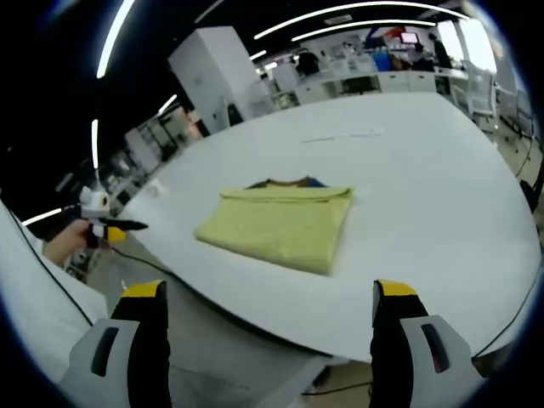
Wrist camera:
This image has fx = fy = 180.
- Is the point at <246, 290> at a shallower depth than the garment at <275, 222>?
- Yes.
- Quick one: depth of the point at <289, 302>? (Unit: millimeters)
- Estimated at 238 millimeters.
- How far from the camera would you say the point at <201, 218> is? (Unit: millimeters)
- Close to 524 millimeters.
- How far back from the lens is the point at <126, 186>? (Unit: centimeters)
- I'd estimate 442.8 centimeters.
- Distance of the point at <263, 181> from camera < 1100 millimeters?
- Yes.
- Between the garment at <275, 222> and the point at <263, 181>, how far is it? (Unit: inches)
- Roughly 7.3 inches.
